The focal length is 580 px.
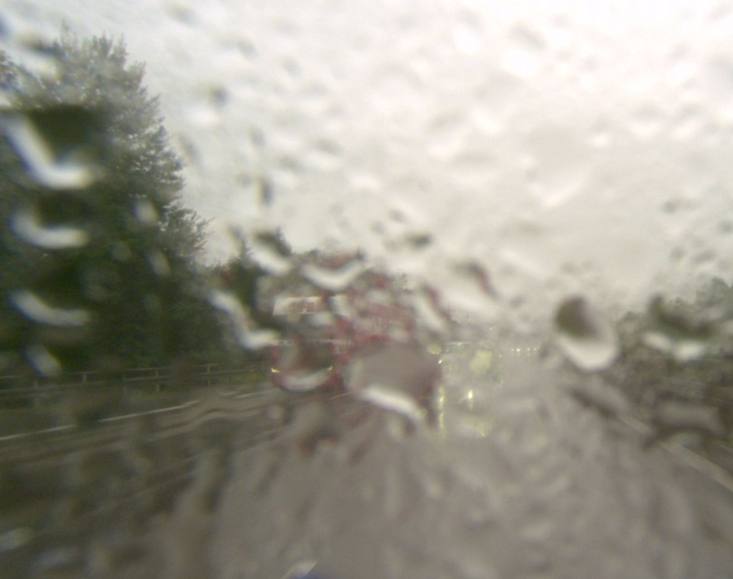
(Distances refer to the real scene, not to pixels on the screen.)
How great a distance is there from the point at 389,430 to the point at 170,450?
3896 millimetres

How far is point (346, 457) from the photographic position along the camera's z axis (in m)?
9.31

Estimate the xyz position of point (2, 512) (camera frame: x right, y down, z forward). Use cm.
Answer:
(-381, 251, 735)

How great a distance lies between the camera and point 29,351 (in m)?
32.5

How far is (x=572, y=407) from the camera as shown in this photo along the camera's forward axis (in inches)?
561

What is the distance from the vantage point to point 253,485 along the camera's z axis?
776 centimetres

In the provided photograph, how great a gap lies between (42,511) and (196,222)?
34.6 m

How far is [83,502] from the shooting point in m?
7.50

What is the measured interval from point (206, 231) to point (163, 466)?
29843mm

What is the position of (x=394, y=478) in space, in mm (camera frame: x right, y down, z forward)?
(402, 2409, 7336)

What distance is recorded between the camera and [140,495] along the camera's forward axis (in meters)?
7.52

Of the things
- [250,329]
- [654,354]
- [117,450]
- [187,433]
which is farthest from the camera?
[250,329]

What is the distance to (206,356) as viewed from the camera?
107ft

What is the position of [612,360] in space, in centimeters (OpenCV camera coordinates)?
(797, 226, 1743)

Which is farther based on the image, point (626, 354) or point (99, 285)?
point (99, 285)

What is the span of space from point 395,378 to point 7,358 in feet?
63.8

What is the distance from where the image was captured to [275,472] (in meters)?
8.39

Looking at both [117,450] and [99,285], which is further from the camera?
[99,285]

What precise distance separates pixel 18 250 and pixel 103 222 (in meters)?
3.80

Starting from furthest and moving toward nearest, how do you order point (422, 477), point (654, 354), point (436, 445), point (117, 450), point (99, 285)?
point (99, 285) → point (654, 354) → point (117, 450) → point (436, 445) → point (422, 477)

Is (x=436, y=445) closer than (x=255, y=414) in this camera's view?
Yes

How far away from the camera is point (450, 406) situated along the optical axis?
53.2ft

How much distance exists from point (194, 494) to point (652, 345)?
14.9 m
